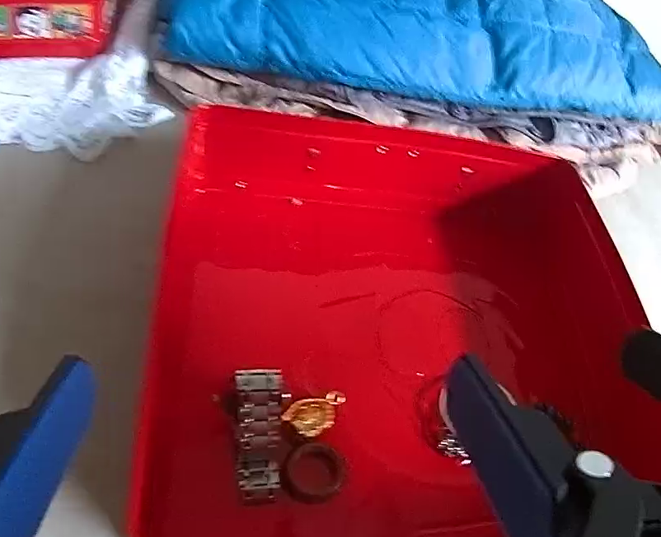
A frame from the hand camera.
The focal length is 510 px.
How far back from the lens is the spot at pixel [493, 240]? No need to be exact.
About 343 mm
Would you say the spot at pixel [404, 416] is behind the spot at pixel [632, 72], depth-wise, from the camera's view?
No
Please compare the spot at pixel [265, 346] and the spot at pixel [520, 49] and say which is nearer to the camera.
The spot at pixel [265, 346]
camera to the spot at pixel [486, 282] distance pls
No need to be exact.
About 320 mm
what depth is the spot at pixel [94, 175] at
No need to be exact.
About 297 mm
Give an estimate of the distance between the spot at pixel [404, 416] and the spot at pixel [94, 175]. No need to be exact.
About 238 mm
